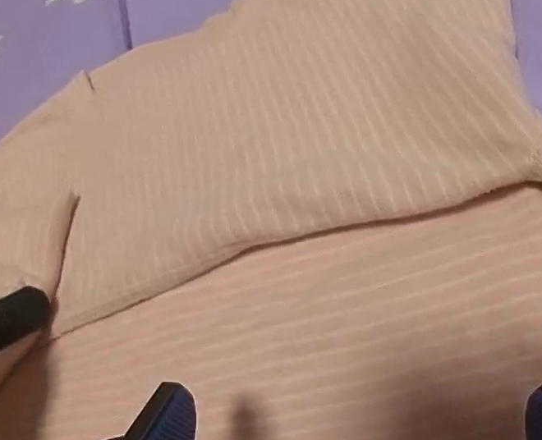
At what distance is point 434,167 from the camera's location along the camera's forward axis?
150 mm

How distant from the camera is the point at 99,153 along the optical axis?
0.25 metres

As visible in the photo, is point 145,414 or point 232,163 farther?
point 232,163

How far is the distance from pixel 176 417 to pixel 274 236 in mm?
77

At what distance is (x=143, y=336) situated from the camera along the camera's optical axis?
0.18 m

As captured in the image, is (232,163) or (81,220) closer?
(232,163)

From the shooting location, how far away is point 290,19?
236mm

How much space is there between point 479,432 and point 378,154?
0.305ft

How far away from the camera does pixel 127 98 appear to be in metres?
0.26

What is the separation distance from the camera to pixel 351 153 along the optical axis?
0.559ft

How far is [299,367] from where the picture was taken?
0.14m

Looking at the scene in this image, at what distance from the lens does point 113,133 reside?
0.25 metres

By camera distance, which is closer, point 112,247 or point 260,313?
point 260,313

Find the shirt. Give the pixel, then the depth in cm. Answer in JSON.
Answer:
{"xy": [364, 350], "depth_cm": 13.9}

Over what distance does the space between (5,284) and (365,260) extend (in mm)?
170

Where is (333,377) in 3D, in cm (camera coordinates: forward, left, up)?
(13.8, -1.7, -4.5)

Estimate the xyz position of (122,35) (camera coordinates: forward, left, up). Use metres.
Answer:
(0.329, 0.107, 0.128)

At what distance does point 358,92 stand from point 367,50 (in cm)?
2.5
